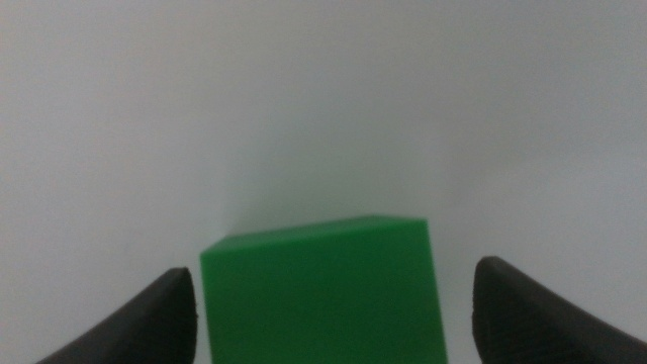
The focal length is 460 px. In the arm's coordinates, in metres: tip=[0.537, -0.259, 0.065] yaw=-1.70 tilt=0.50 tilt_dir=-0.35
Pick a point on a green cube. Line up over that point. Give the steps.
Green cube: at (324, 296)
Spot straight below the gripper: (342, 294)
Gap right in the image ≈ -0.006 m
Gap up in the image ≈ 0.001 m
Image right, in the arm's axes = (cos(yaw), sin(yaw)) = (cos(-1.70), sin(-1.70)) = (-0.129, -0.992)
Image up, in the arm's axes = (-sin(yaw), cos(yaw)) = (0.992, -0.129)
Move = gap right × image right + gap up × image up = -0.006 × (-0.129, -0.992) + 0.001 × (0.992, -0.129) = (0.002, 0.006) m
New position = tip + move = (0.537, -0.259) + (0.002, 0.006) = (0.539, -0.253) m
Length of the move = √(0.002² + 0.006²) = 0.006 m
Lined up before moving (within 0.02 m)? 0.006 < 0.02, so yes
